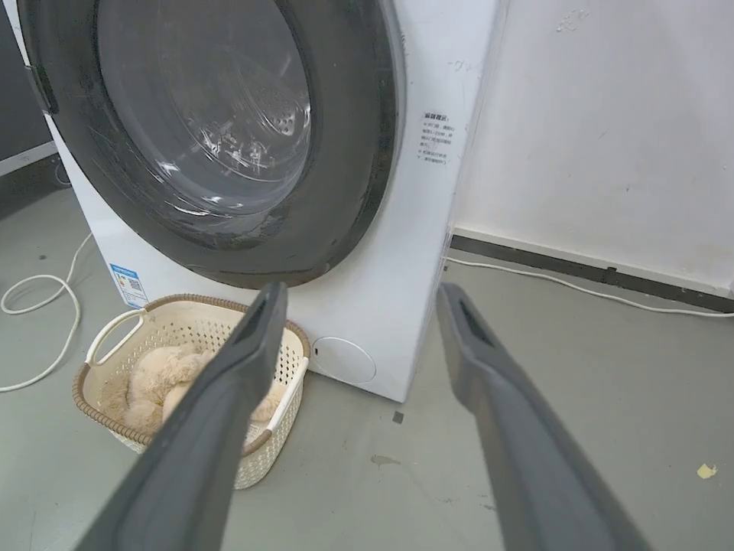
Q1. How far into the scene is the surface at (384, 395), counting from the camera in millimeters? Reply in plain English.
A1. It's roughly 650 mm from the lens.

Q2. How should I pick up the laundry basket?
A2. Hold it by its handles and keep it level so the fluffy contents don't fall out.

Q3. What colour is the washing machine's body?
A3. The washing machine's body is white.

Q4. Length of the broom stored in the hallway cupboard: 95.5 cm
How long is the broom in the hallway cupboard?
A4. 95.5 cm

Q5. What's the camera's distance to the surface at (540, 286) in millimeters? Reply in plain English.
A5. About 966 mm.

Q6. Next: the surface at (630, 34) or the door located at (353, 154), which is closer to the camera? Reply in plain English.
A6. The door located at (353, 154), it seems.

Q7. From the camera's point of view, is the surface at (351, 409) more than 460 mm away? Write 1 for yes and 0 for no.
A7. 1

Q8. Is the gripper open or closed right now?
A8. It is open.

